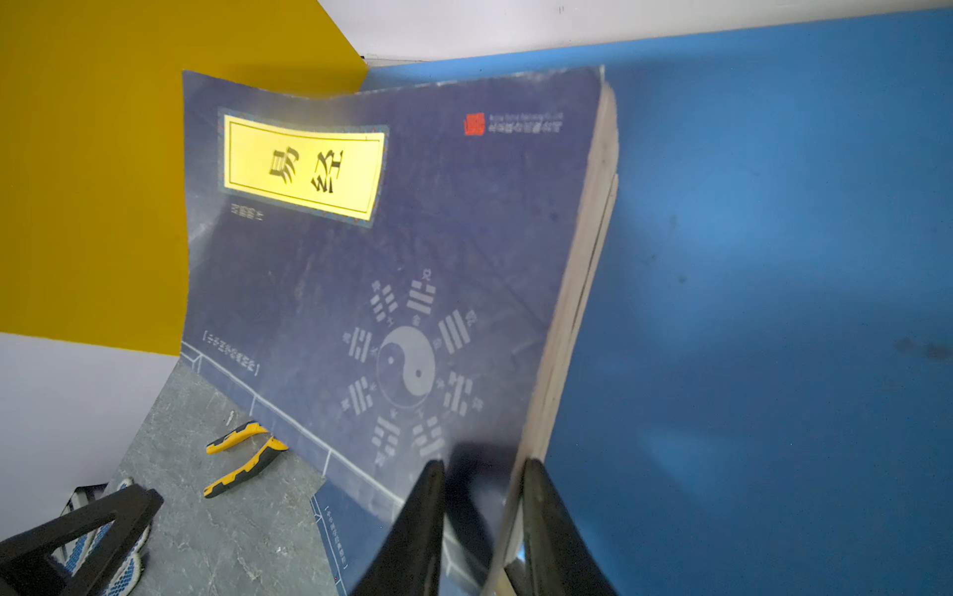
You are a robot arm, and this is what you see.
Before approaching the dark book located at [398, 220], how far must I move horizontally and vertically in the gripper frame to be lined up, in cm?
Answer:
left: 2.6 cm; up: 5.6 cm
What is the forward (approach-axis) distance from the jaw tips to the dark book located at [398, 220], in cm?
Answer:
4.8 cm
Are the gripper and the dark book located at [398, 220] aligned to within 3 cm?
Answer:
no
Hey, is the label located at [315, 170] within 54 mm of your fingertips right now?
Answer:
no
